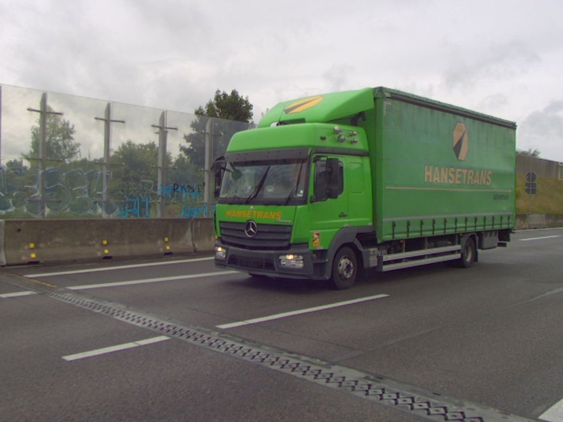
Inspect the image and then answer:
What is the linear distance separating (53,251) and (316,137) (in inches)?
270

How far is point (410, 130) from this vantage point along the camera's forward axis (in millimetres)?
11342

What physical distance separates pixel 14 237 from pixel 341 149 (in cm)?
739

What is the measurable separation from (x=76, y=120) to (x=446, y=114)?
9.14 meters

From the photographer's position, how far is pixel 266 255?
9809 millimetres

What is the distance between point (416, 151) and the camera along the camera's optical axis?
38.0 ft

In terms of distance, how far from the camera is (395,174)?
10.9 m

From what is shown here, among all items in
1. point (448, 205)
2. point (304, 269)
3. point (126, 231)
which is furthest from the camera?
point (126, 231)

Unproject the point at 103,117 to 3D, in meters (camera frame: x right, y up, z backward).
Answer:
(-4.93, 2.52, -14.19)

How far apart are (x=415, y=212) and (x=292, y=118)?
3.19 m

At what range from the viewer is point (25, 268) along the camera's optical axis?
1124 cm

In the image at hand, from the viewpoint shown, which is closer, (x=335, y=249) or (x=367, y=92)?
(x=335, y=249)

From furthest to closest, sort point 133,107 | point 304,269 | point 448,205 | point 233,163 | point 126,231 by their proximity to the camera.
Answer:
point 133,107
point 126,231
point 448,205
point 233,163
point 304,269

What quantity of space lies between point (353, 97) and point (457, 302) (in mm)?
3983

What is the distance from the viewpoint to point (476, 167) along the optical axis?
13.9 metres

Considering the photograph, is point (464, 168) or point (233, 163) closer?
point (233, 163)

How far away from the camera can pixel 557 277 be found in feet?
40.0

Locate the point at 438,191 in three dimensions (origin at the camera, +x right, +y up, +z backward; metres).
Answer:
(3.34, 0.42, -12.34)

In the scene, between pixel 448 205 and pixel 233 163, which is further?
pixel 448 205

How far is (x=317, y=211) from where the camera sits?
927 cm

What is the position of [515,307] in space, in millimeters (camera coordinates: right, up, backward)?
(3393, -1369, -8642)

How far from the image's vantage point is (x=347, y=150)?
10.0 m

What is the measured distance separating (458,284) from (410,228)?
4.43 ft
